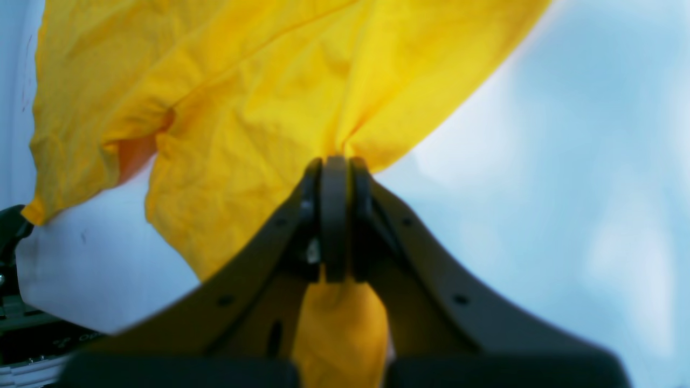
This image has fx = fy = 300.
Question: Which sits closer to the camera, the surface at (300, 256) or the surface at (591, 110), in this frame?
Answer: the surface at (300, 256)

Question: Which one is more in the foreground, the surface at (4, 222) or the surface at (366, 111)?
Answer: the surface at (366, 111)

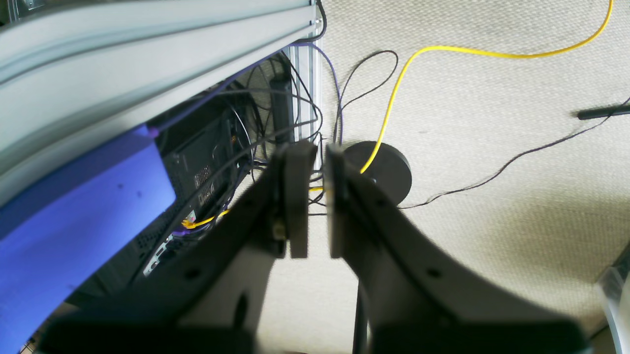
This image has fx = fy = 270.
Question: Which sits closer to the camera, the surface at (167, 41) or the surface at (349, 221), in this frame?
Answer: the surface at (349, 221)

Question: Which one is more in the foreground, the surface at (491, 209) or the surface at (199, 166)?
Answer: the surface at (199, 166)

